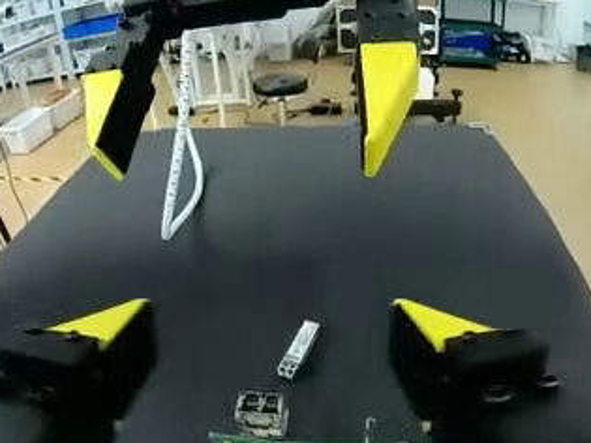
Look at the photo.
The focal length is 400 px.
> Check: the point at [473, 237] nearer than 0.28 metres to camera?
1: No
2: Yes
1
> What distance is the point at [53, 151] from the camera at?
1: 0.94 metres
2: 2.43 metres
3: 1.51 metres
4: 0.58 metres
2
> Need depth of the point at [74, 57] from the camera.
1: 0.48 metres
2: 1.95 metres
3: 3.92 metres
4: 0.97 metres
3
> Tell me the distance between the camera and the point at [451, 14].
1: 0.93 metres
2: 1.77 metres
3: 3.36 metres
3
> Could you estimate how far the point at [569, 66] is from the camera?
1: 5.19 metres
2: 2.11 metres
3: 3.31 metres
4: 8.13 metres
3
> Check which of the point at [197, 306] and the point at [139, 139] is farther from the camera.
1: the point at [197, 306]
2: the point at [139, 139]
2
